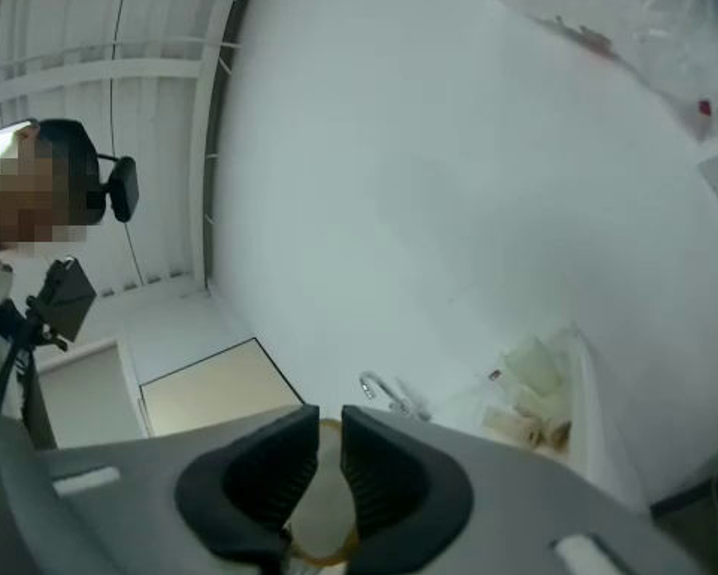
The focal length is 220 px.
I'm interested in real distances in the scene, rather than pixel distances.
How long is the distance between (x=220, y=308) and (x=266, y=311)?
3.163 feet

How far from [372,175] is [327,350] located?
70.0 centimetres

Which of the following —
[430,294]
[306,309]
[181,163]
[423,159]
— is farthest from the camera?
[181,163]

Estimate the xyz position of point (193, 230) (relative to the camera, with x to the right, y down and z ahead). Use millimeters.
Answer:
(-1346, -480, 1522)

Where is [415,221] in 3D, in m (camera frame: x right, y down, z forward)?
(0.142, -0.162, 0.546)

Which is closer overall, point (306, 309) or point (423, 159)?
point (423, 159)

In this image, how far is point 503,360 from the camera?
41.3 centimetres

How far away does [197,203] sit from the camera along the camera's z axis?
1393mm

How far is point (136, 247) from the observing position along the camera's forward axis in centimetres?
135.5

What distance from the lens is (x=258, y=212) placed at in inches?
40.64

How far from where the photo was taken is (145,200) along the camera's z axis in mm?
1185

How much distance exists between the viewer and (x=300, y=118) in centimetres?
68.8

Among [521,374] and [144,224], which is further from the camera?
[144,224]

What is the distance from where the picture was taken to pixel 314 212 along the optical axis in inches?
30.54

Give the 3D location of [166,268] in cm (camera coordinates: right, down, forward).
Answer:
(-185.1, -20.0, 171.0)

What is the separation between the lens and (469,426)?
47.4 centimetres

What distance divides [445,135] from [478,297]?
368 millimetres

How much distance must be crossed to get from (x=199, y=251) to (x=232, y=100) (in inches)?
50.70

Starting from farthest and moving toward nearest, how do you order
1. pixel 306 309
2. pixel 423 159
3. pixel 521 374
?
pixel 306 309 > pixel 423 159 > pixel 521 374

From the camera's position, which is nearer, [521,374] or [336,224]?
[521,374]

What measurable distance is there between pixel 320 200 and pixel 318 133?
0.230 m

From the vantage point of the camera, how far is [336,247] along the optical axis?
0.749m

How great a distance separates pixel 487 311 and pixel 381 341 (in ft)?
1.135
